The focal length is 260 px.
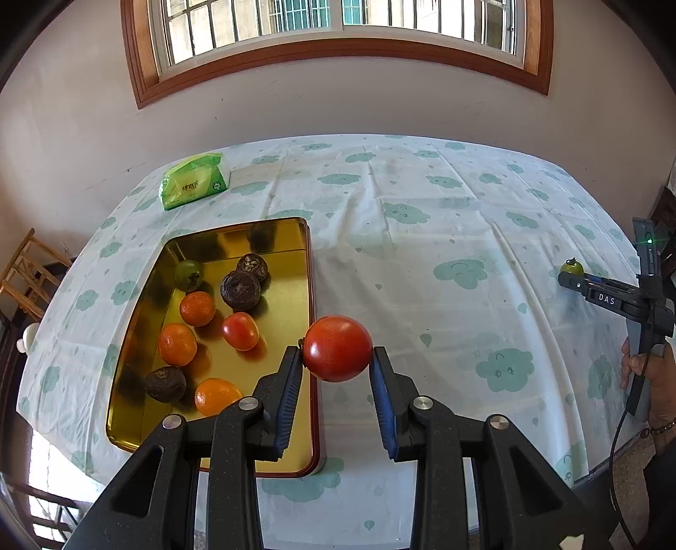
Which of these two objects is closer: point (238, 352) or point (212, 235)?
point (238, 352)

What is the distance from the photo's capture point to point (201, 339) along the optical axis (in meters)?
0.23

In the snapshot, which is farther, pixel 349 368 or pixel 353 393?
pixel 353 393

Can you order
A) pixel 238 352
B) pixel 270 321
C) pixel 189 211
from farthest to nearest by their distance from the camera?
pixel 189 211 > pixel 270 321 > pixel 238 352

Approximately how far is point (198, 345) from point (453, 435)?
0.783 ft

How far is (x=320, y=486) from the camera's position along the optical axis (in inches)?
5.83

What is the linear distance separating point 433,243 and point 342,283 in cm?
12.7

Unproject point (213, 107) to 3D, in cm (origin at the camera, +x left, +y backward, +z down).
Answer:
(42.5, -66.5, -62.2)

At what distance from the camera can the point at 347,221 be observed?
335 millimetres

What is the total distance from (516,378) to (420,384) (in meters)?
0.10

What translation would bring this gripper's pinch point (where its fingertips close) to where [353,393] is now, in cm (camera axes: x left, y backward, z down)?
(-1.4, -6.5, 4.9)

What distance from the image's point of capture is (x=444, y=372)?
0.20 meters

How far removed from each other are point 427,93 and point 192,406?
0.95m

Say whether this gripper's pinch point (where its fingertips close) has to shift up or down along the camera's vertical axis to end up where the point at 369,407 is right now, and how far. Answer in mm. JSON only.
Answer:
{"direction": "down", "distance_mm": 58}

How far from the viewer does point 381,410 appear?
8.3cm

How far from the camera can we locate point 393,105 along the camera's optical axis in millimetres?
675

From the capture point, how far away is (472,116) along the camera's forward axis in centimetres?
66.3

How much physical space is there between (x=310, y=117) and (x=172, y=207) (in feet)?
1.83

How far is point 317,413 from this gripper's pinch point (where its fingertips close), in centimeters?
4.4

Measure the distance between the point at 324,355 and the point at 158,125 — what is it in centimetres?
109.8

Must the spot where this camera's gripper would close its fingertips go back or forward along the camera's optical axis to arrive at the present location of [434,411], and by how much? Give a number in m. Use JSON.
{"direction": "back", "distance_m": 0.062}

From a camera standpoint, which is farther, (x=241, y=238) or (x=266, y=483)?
(x=241, y=238)

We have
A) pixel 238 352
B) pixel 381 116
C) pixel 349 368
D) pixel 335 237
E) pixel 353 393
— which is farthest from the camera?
pixel 381 116

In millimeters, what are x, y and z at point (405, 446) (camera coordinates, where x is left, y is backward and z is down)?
(-19, -61, 44)

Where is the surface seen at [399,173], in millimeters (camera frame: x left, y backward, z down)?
(-113, -424, -203)

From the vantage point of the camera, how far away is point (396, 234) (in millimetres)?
315

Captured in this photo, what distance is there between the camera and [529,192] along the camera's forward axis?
39.9 centimetres
